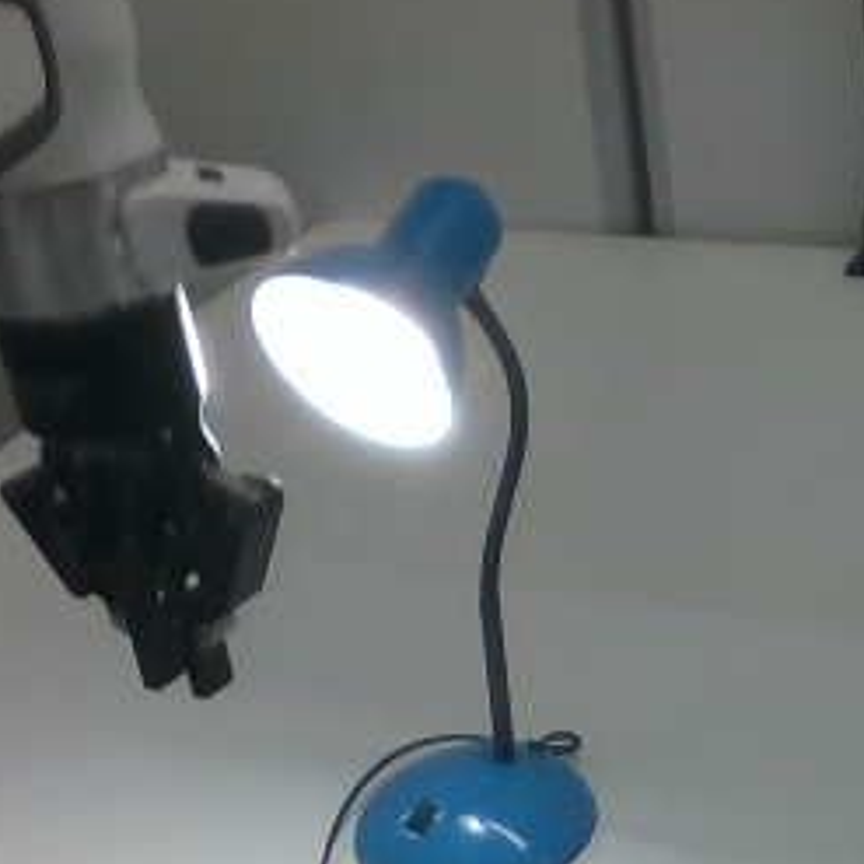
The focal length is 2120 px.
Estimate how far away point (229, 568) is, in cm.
86.0
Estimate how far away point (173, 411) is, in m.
0.841
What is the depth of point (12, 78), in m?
0.726
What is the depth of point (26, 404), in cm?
83.7
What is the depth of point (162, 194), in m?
0.800
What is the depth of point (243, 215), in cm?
81.4
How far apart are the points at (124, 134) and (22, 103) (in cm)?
6.5
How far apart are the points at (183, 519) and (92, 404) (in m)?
0.064
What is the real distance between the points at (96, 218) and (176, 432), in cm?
9.3
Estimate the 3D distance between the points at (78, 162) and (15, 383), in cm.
10.0
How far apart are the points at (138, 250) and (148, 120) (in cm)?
5.2
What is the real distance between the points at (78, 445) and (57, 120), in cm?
12.8
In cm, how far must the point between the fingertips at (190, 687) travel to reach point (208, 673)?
2.4
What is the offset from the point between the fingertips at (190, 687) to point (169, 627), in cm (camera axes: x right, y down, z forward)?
-0.9, -2.6, 0.0
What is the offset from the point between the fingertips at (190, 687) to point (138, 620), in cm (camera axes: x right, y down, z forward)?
-1.9, -2.8, -1.8
